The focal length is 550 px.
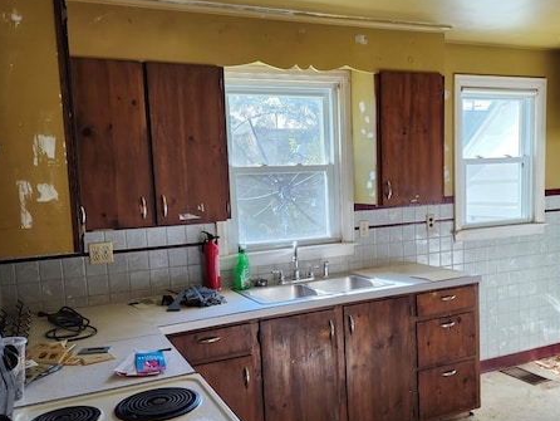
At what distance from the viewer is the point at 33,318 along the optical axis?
2591mm

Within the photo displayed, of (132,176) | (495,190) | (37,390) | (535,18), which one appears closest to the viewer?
(37,390)

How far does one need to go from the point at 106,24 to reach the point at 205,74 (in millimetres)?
497

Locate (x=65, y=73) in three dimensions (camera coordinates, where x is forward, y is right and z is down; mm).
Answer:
(1630, -611, -390)

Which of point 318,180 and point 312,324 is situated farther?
point 318,180

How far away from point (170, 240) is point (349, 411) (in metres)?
1.33

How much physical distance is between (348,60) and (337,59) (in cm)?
8

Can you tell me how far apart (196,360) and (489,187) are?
2635 mm

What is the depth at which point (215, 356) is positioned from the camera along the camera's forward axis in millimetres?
2488

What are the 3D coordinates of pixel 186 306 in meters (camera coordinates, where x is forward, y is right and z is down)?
(2.67, -0.46, 0.47)

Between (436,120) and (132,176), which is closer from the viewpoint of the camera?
(132,176)

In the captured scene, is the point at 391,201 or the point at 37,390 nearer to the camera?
the point at 37,390

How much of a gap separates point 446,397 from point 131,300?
1.88m

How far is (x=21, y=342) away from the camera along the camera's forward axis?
5.56 feet

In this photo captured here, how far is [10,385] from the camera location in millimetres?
1475

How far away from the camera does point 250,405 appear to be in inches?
102

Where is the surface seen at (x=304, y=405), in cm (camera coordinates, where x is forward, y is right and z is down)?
(272, 12, 99)

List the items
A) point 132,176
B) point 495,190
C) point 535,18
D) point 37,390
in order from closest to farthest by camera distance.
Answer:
point 37,390, point 132,176, point 535,18, point 495,190

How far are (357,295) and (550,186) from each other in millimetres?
2260

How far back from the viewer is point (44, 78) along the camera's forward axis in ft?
5.18

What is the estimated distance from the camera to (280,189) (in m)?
3.34

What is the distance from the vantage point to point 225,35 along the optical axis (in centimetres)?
286

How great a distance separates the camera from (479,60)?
385cm
